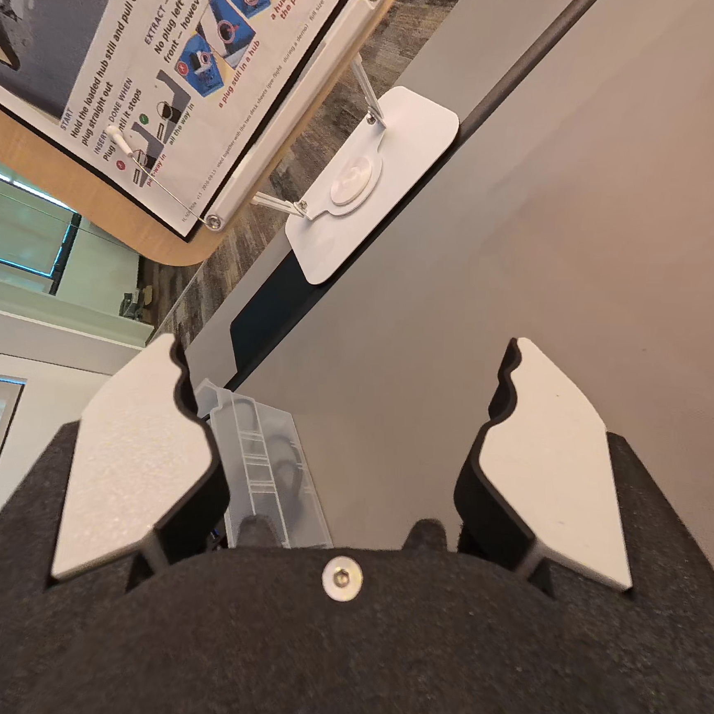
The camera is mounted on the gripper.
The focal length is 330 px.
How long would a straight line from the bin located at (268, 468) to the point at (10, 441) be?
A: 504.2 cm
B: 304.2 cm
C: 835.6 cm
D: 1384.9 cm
B
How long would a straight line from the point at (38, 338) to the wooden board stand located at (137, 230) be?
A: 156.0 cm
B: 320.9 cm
B
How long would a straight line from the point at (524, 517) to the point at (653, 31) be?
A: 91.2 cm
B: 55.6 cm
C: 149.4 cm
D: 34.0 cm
D
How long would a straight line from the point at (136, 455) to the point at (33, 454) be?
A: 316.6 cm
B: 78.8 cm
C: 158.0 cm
A
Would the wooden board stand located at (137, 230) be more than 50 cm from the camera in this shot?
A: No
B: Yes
A
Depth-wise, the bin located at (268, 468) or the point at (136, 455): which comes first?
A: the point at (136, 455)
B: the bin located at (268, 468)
A
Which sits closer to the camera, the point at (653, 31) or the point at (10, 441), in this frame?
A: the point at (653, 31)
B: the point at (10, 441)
A
